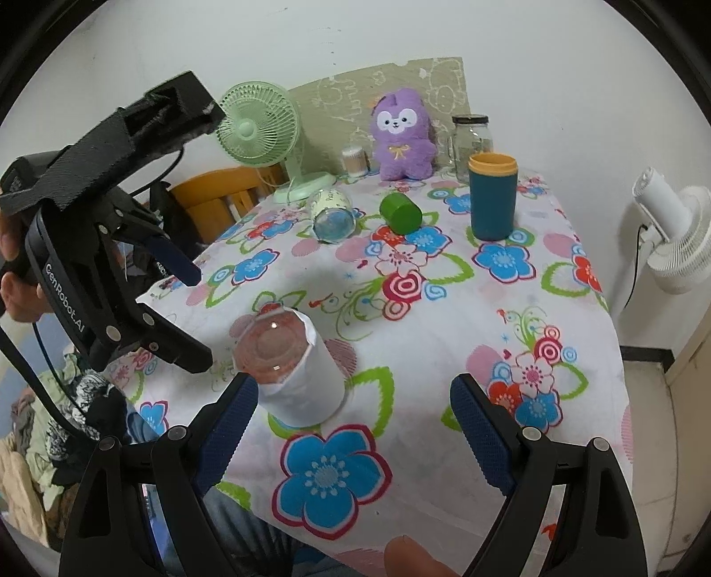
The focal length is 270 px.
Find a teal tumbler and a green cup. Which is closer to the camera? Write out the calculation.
Teal tumbler: pixel (492, 198), depth: about 27.8 cm
Green cup: pixel (401, 213), depth: about 35.6 cm
Compare the depths: 27.8 < 35.6
Closer to the camera: teal tumbler
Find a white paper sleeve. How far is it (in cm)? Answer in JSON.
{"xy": [315, 388], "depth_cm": 17.6}
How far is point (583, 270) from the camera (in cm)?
24.1
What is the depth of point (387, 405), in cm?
20.0
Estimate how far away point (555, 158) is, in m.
0.45
